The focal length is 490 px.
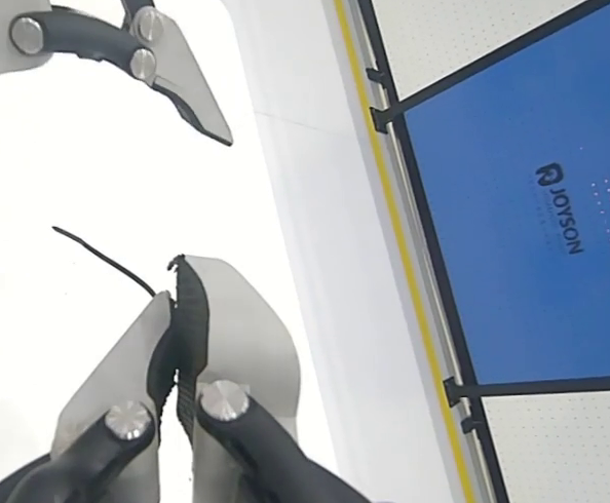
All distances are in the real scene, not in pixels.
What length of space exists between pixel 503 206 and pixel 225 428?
2.365m

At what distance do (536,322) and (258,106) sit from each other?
1444 mm

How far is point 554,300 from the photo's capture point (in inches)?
85.42

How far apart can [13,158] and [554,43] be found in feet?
7.662

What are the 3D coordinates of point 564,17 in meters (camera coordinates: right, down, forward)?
(0.949, -0.883, 2.200)

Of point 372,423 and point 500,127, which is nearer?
point 372,423

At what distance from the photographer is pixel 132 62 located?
14.3 centimetres

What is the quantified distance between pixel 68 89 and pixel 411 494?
197.4 cm

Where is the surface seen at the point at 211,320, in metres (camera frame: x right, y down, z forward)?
(-0.020, 0.015, 0.101)

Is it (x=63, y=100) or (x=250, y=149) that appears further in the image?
(x=250, y=149)

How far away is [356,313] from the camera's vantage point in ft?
6.355

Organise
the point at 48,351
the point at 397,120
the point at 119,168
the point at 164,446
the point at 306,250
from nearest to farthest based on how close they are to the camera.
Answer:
1. the point at 48,351
2. the point at 164,446
3. the point at 119,168
4. the point at 306,250
5. the point at 397,120

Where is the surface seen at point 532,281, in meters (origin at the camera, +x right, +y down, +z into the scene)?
(0.902, 0.142, 2.213)

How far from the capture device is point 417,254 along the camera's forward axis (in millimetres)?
2445

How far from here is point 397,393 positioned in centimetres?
201.2

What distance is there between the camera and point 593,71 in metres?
2.158

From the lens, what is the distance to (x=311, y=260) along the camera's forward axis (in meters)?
1.805

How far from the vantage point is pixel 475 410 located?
2300mm

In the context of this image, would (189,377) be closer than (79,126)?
Yes

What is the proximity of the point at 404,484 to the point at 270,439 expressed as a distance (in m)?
2.043

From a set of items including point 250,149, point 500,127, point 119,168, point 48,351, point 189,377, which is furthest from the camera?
point 500,127

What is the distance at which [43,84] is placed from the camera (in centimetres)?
36.8

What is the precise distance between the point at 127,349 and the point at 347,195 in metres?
2.044
